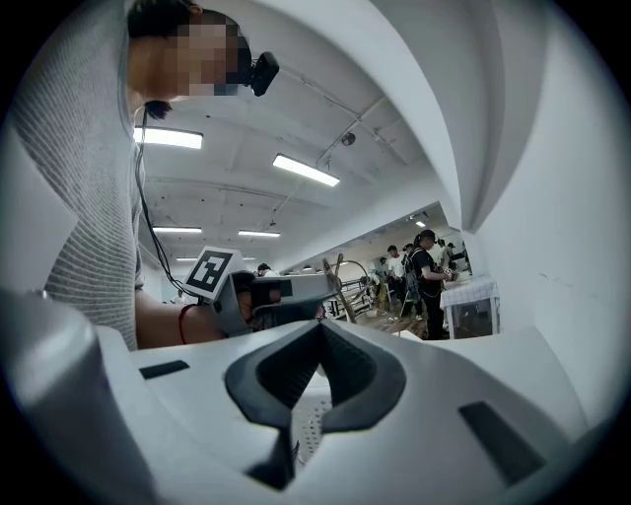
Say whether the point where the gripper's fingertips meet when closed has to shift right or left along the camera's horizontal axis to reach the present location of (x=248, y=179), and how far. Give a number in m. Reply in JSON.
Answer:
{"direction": "left", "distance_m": 1.450}

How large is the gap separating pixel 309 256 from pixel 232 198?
2.971 m

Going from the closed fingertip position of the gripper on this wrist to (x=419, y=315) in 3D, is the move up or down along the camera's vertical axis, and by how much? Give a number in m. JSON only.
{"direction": "down", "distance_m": 1.288}

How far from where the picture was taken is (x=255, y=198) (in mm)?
3807

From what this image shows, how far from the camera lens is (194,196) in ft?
10.026

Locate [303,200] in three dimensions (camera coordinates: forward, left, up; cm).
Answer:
(392.7, 38.6, 130.1)

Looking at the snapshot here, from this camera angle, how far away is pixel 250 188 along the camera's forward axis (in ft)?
10.391

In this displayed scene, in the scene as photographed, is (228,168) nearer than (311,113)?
No

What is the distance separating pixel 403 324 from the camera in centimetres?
257.0

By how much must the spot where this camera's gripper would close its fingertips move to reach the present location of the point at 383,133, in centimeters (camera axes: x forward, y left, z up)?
(172.7, -100.9, 180.8)

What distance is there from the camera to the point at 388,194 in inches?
117.22

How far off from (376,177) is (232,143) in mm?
3005

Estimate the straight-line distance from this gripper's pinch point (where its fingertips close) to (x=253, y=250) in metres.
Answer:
6.508

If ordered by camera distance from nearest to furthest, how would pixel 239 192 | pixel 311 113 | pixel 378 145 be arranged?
pixel 311 113 < pixel 378 145 < pixel 239 192

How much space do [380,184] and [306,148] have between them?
1.874m

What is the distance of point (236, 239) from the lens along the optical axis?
611.9 centimetres

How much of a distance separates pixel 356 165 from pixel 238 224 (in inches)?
174.67

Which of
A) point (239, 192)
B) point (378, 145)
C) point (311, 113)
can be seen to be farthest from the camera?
point (239, 192)

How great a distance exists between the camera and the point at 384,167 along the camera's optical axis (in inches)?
113.59

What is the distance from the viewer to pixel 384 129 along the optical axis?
1.730 meters

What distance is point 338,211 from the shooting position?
13.418 feet

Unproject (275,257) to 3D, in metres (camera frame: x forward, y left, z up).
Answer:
(6.609, 1.899, -0.426)

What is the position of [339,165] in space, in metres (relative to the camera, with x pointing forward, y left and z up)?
(2.744, -0.446, 1.672)

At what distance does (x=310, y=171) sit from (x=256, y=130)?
1.045m

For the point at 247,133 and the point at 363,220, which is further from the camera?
the point at 363,220

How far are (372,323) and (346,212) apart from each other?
287.6 cm

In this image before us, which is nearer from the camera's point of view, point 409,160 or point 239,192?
point 409,160
